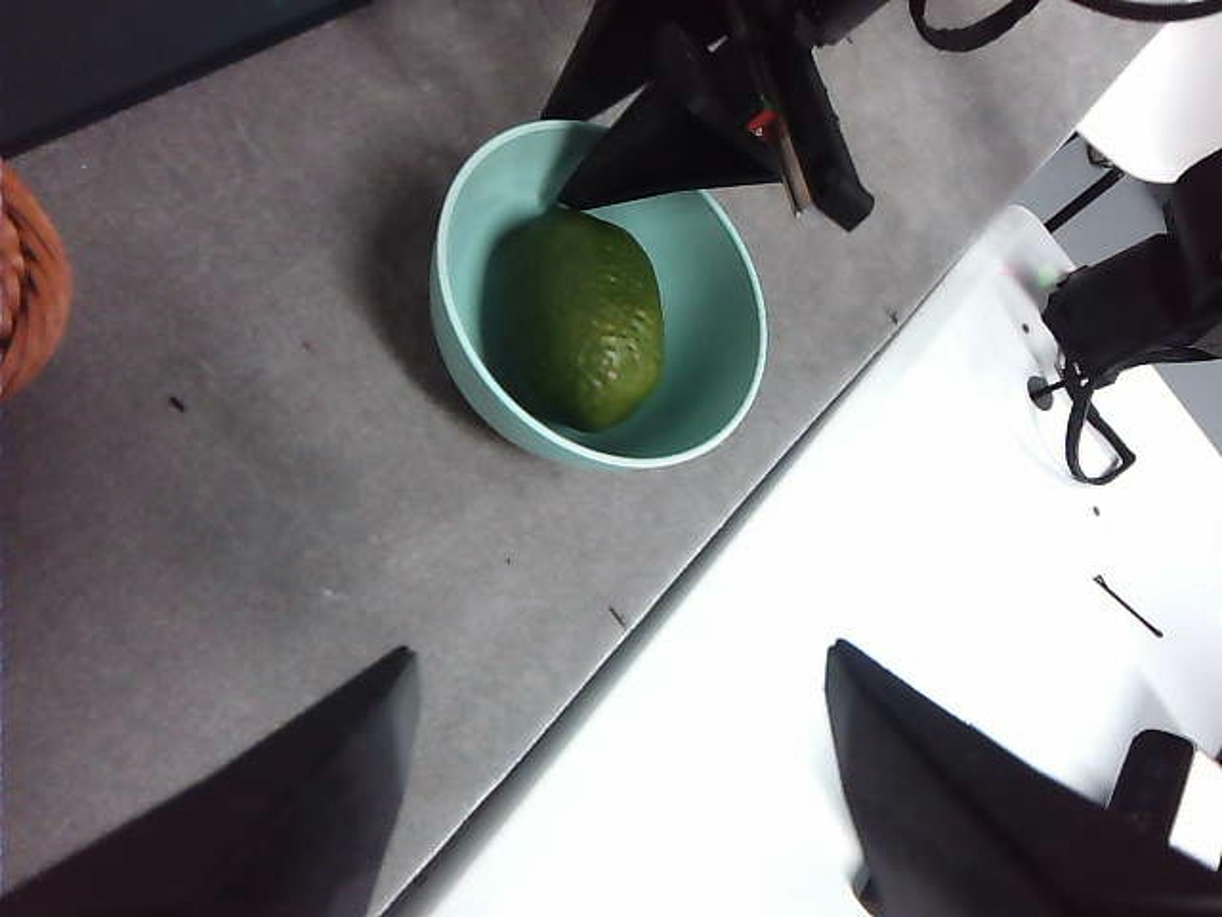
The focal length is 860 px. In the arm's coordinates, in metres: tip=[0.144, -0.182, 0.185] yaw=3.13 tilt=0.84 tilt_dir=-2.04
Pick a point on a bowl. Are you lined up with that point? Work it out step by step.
Bowl: pixel (736, 411)
Where the gripper would land if it went straight down: (386, 738)
Gap right in the image ~ 0.090 m
Gap up in the image ~ 0.100 m
Image right, in the arm's axes = (cos(yaw), sin(yaw)) = (cos(3.13), sin(3.13)) = (-1.000, 0.012)
Image up, in the arm's axes = (-sin(yaw), cos(yaw)) = (-0.012, -1.000)
Move = gap right * image right + gap up * image up = 0.090 * (-1.000, 0.012) + 0.100 * (-0.012, -1.000) = (-0.091, -0.099) m
Goal = tip + move = (0.144, -0.182) + (-0.091, -0.099) = (0.053, -0.281) m
Distance to move = sqrt((-0.091)**2 + (-0.099)**2) = 0.134 m
Lined up (within 0.02 m)? 0.134 >= 0.02, so no
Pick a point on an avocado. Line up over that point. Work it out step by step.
Avocado: pixel (579, 316)
Where the gripper would land if it went straight down: (386, 738)
Gap right in the image ~ 0.038 m
Gap up in the image ~ 0.127 m
Image right, in the arm's axes = (cos(yaw), sin(yaw)) = (cos(3.13), sin(3.13)) = (-1.000, 0.012)
Image up, in the arm's axes = (-sin(yaw), cos(yaw)) = (-0.012, -1.000)
Move = gap right * image right + gap up * image up = 0.038 * (-1.000, 0.012) + 0.127 * (-0.012, -1.000) = (-0.040, -0.127) m
Goal = tip + move = (0.144, -0.182) + (-0.040, -0.127) = (0.104, -0.309) m
Distance to move = sqrt((-0.040)**2 + (-0.127)**2) = 0.133 m
Lined up before the move (within 0.02 m)? 0.133 >= 0.02, so no
